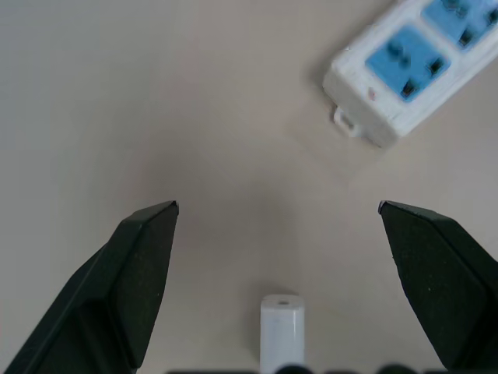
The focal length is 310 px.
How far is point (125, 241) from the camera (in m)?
0.069
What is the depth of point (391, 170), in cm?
19.2
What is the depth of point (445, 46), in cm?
16.3
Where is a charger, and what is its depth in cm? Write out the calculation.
Position in the image: (280, 331)
Opposite edges: (260, 334), (304, 334)
Apparent size = 304 - 260 = 44 px
True size ≈ 2.4 cm
Depth = focal length · true size / apparent size = 310 · 2.4 / 44 = 16.9 cm
